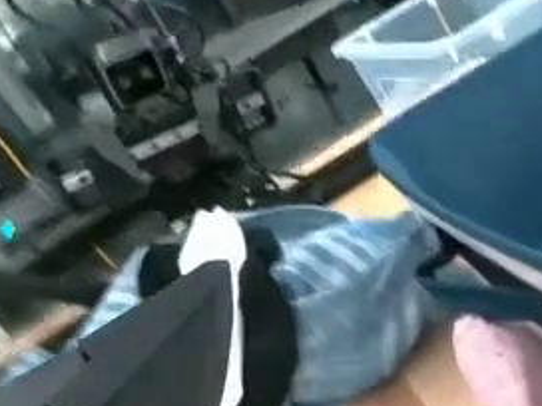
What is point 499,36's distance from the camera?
0.46 meters

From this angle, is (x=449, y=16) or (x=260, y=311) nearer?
(x=260, y=311)

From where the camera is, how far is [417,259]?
0.42 meters

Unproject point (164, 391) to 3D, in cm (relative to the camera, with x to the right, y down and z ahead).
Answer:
(-1.2, 2.2, 7.7)

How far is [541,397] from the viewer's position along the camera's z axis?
264 millimetres

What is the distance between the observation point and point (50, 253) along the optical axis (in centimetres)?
99.8

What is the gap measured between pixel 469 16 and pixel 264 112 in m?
0.30

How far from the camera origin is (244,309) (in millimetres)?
428

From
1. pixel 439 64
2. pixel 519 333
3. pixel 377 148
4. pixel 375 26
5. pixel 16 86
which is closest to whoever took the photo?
pixel 519 333

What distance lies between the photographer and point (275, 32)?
1.17 meters

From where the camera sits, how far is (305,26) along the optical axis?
1120 millimetres

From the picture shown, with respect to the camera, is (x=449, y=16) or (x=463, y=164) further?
(x=449, y=16)

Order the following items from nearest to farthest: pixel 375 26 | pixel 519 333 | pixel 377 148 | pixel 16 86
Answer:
1. pixel 519 333
2. pixel 377 148
3. pixel 375 26
4. pixel 16 86

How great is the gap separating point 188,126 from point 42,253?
55.0 cm

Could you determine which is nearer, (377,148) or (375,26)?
(377,148)

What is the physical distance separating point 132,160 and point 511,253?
0.32 meters

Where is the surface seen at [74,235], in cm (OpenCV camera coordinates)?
(-29.1, 4.8, 101.2)

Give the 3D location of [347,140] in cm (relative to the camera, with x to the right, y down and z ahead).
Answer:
(10.7, -8.7, 88.0)

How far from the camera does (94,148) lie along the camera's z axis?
1.675 feet

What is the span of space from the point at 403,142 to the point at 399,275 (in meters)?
0.09

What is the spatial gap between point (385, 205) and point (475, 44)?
223 millimetres

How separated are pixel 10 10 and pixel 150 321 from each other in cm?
381.1

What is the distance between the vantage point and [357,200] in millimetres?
691
